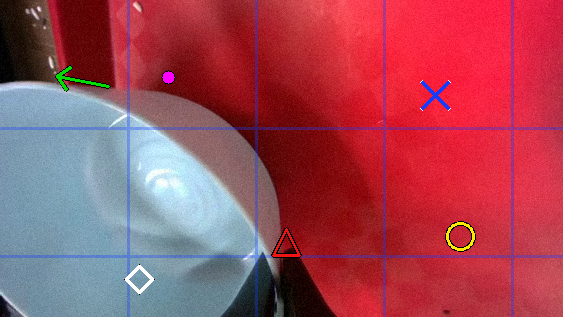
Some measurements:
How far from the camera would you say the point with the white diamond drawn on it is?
13cm
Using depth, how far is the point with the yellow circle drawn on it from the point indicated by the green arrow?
20cm
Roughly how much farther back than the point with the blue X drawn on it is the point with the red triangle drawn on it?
4cm
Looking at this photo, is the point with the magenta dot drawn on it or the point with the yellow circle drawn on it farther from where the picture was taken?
The point with the magenta dot drawn on it
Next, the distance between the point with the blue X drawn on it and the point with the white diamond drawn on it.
14cm
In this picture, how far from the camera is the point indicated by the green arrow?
15cm
